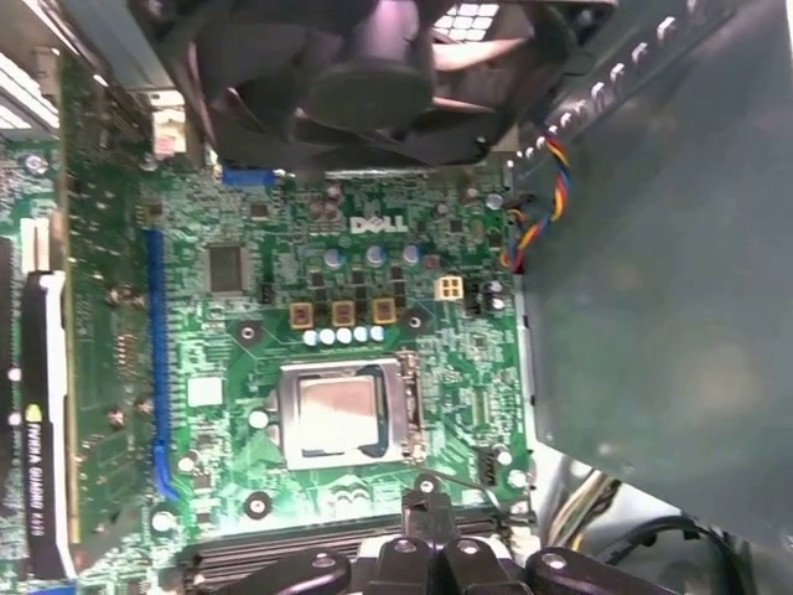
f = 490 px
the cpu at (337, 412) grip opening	5.5 centimetres.
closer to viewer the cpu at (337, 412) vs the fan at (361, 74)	The fan.
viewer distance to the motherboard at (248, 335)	21.8 centimetres.
